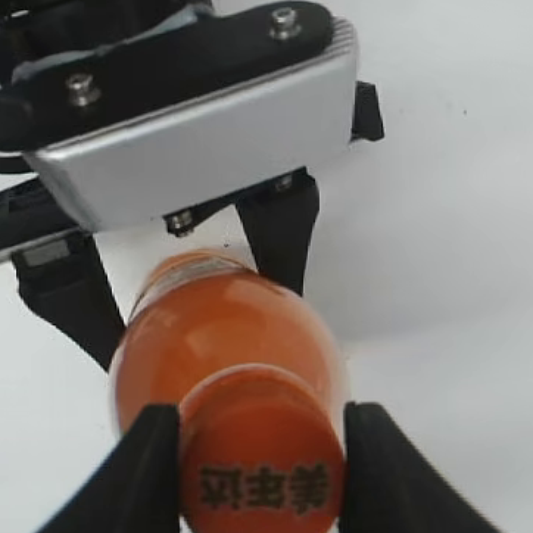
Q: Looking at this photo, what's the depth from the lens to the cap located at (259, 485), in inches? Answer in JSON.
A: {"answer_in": 4.7}
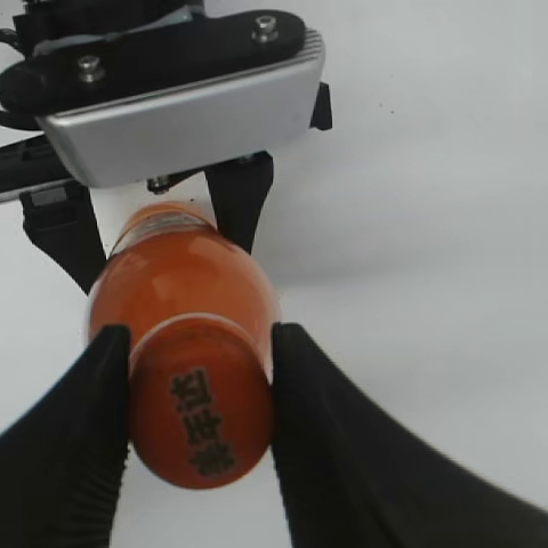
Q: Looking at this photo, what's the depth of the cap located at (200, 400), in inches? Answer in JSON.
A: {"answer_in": 4.2}
